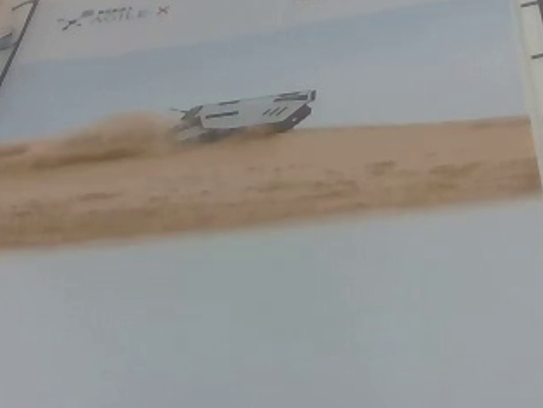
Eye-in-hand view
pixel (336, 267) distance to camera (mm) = 318
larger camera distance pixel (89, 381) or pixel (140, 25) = pixel (140, 25)
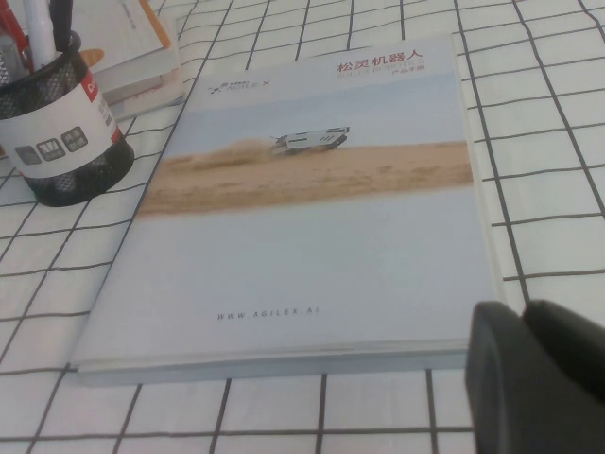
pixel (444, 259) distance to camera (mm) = 285
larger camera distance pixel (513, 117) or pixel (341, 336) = pixel (513, 117)
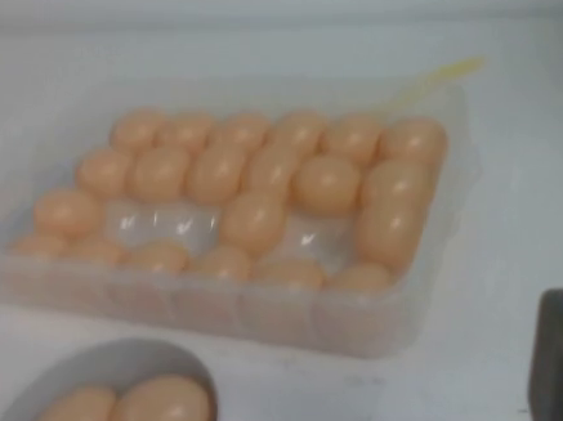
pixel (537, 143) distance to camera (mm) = 543
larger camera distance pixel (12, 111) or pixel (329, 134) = pixel (12, 111)
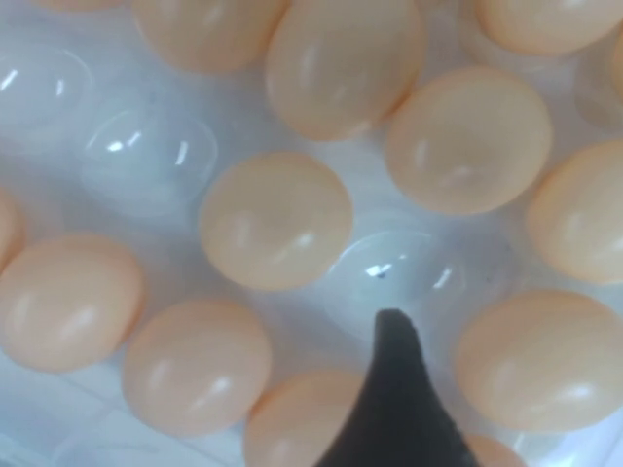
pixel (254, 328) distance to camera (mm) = 189
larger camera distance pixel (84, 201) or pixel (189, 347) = pixel (84, 201)
